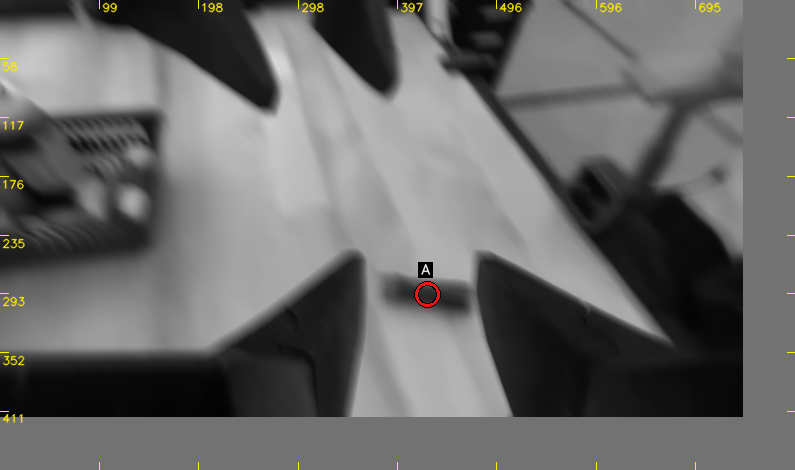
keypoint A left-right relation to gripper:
Right.
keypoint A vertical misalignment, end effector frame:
Down by 4 inches.
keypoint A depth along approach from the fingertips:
6 inches.
